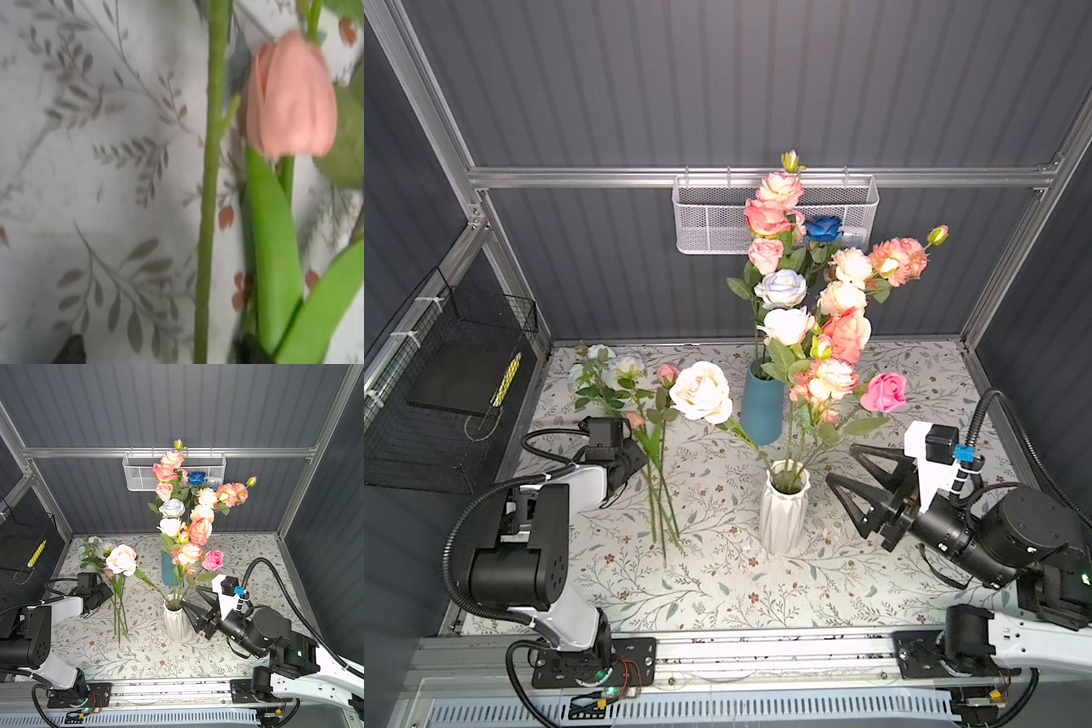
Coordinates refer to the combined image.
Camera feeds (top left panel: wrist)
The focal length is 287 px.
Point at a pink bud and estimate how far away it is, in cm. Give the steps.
Position in the image: (289, 100)
Opposite edges: (244, 98), (334, 91)
Span in the image = √((334 - 244)² + (98 - 91)²) = 90 px
True span ≈ 3.2 cm
Distance = focal length × true span / span in the image = 287 × 3.2 / 90 = 10.2 cm
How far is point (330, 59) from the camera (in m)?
0.159
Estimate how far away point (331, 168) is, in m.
0.146
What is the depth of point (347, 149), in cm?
14.3
